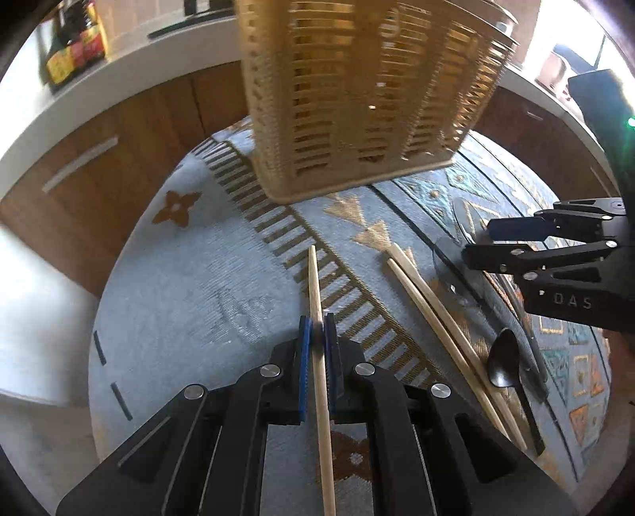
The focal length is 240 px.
Input: how far is the tan slotted utensil basket at pixel (357,95) from the black spoon at pixel (506,365) in real life
Output: 18.8 centimetres
Input: From the camera, how far is the black spoon at pixel (506,365)?
Output: 11.5 centimetres
Input: Distance, pixel (293,335) to pixel (166,176)?
Output: 28.5 centimetres
Input: How far are pixel (343,97) and pixel (177,85) from each other?
Output: 20.3 centimetres
Input: Find the depth of the tan slotted utensil basket at pixel (357,95).
Output: 10.7 centimetres
Input: Guess how far pixel (495,396) is from the lens.
Output: 11.5 centimetres
